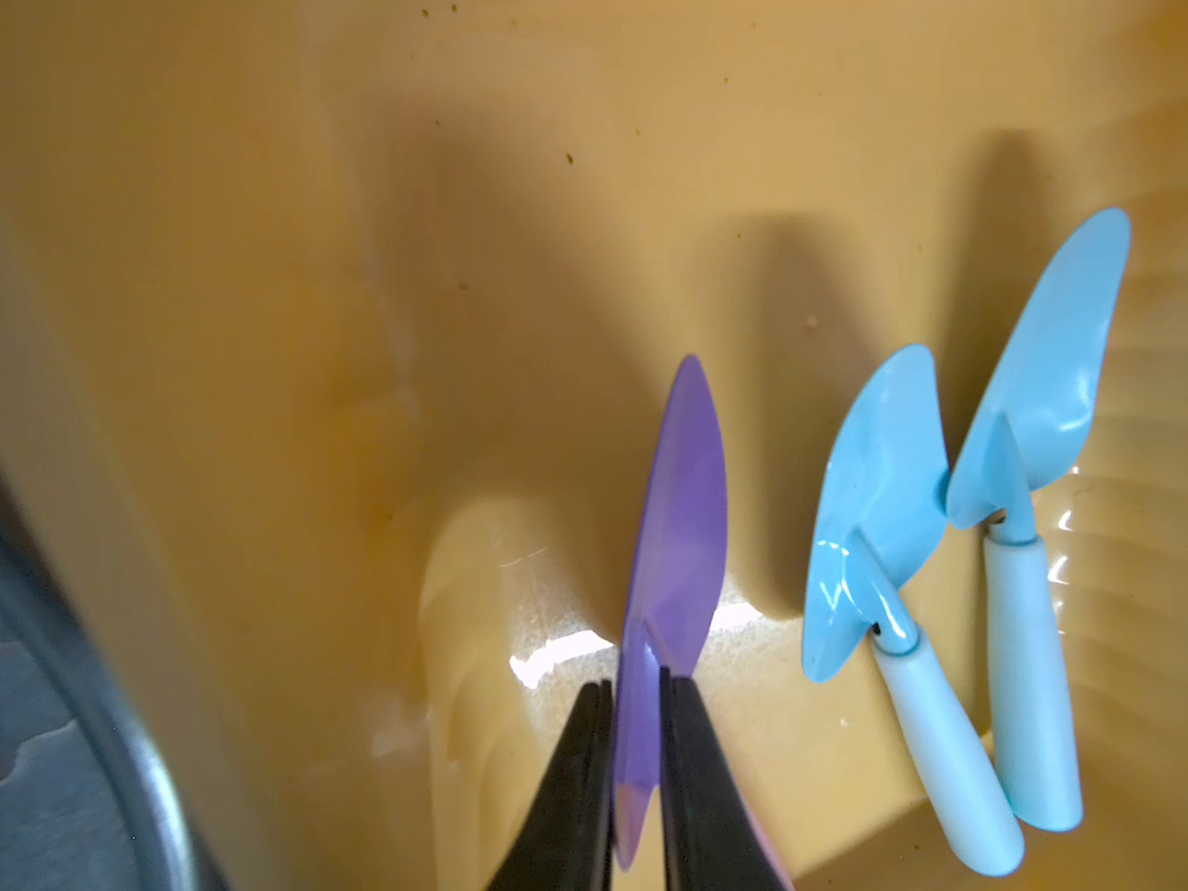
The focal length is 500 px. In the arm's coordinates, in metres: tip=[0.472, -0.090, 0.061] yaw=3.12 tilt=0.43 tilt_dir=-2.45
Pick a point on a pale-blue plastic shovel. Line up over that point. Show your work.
Pale-blue plastic shovel: pixel (1032, 423)
Spot straight below the gripper: (582, 611)
Offset right in the picture ≈ 0.151 m
Offset up in the picture ≈ 0.038 m
Picture right, in the arm's axes = (cos(yaw), sin(yaw)) = (cos(3.12), sin(3.12)) = (-1.000, 0.022)
Picture up, in the arm's axes = (-sin(yaw), cos(yaw)) = (-0.022, -1.000)
Move = offset right × picture right + offset up × picture up = 0.151 × (-1.000, 0.022) + 0.038 × (-0.022, -1.000) = (-0.152, -0.035) m
Target = tip + move = (0.472, -0.090) + (-0.152, -0.035) = (0.320, -0.125) m
Length of the move = √((-0.152)² + (-0.035)²) = 0.156 m
Lined up before the move (within 0.02 m)? 0.156 ≥ 0.02, so no
